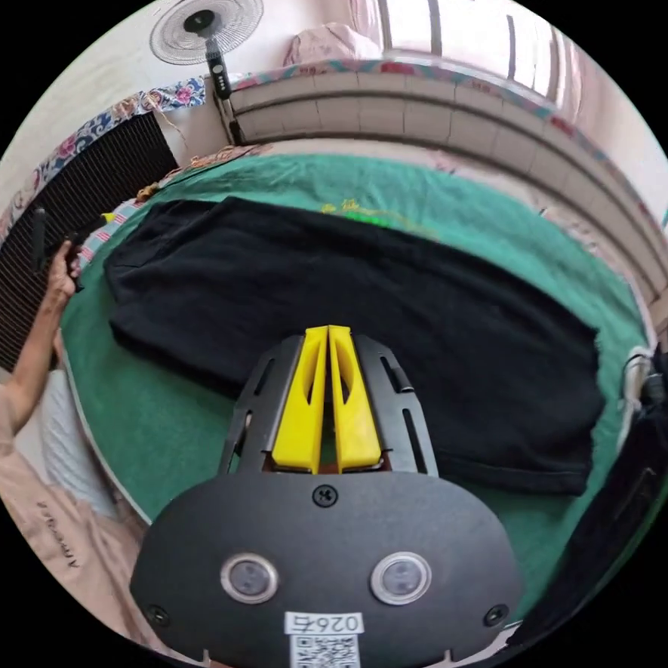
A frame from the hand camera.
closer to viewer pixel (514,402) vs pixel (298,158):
Pixel (514,402)
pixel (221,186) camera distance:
116 cm
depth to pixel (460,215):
79 cm
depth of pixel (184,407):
51 cm
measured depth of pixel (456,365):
50 cm
